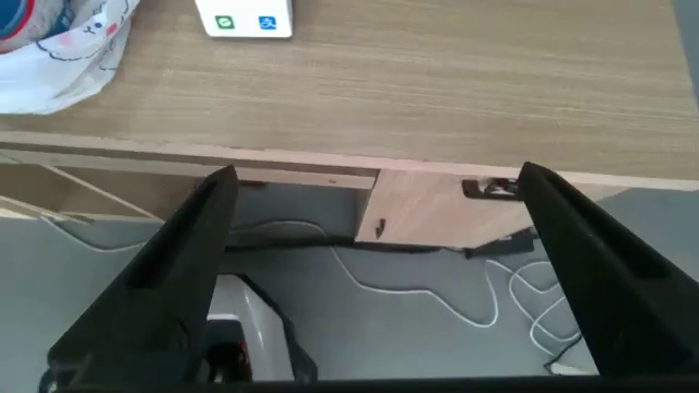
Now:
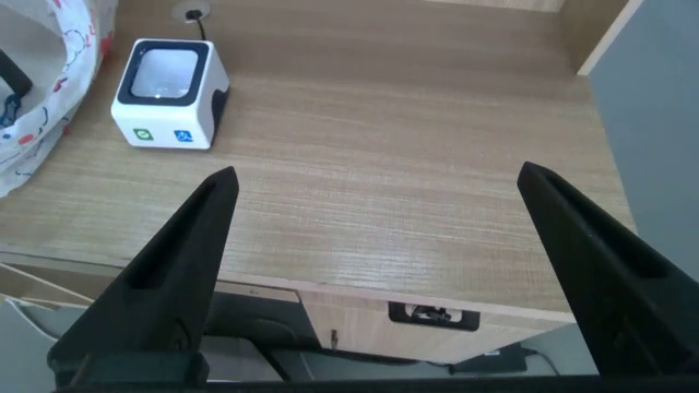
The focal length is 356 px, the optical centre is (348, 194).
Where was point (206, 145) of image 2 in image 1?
[289, 33]
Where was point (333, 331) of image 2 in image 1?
[382, 220]
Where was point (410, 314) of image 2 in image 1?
[483, 190]
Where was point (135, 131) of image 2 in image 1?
[217, 19]
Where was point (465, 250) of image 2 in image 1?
[546, 127]
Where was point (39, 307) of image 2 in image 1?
[75, 221]
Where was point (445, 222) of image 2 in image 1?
[525, 102]
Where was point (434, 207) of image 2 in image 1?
[514, 89]
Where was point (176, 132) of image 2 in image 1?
[260, 19]
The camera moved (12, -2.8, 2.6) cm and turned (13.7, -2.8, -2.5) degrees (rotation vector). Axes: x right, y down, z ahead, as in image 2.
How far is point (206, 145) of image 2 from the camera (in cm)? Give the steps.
In image 1: (289, 33)
Lens distortion: small
Corrected for the turn = (289, 33) rotated by (-13.7, 2.8, 2.5) degrees = (315, 126)
Shift in x = 315 − 206 = 109 px
Pixels from centre = 315 − 348 = -33 px
Depth = (focal length × move right − pixels from centre × move ahead) / shift = (356 × 12 − (-33) × 2.6) / 109 = (4272 − (-85.8)) / 109 = 4357.8 / 109 = 40.0 cm
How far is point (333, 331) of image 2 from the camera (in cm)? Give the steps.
In image 1: (382, 220)
Lens distortion: small
Corrected for the turn = (382, 220) rotated by (-13.7, 2.8, 2.5) degrees = (399, 311)
Shift in x = 399 − 333 = 66 px
Pixels from centre = 399 − 348 = 51 px
Depth = (focal length × move right − pixels from centre × move ahead) / shift = (356 × 12 − 51 × 2.6) / 66 = (4272 − 132.6) / 66 = 4139.4 / 66 = 62.7 cm
